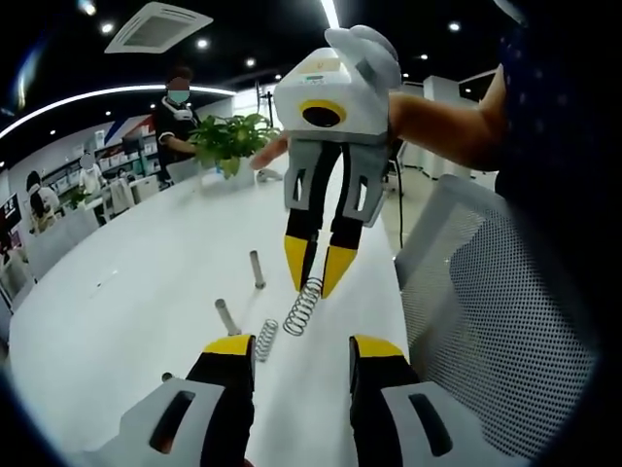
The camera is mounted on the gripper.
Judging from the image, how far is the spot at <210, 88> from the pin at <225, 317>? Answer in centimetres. Around 561.9 cm.
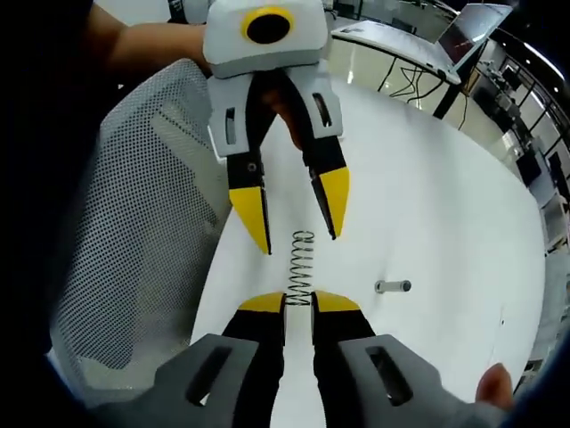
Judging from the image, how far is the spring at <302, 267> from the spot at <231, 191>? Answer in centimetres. Around 12.6 cm.
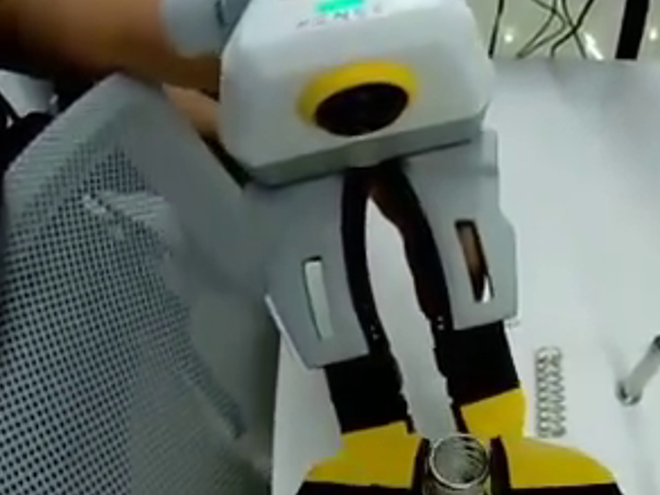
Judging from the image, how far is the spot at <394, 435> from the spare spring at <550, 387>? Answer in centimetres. Around 14.8 cm.
